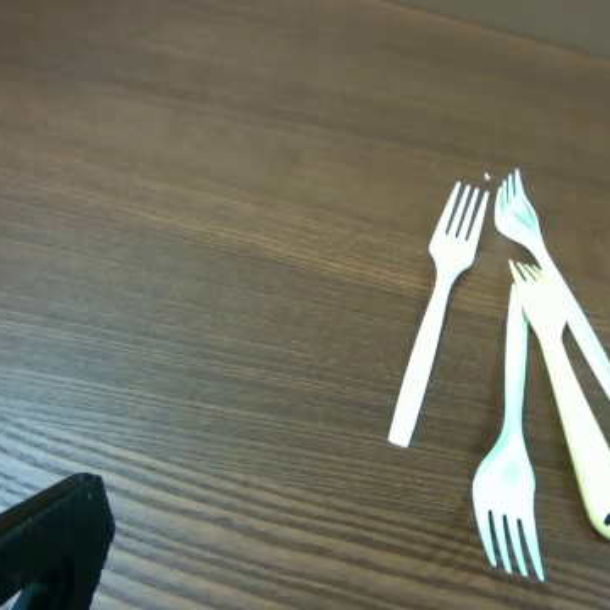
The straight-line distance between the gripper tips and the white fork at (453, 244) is twenty-four centimetres.
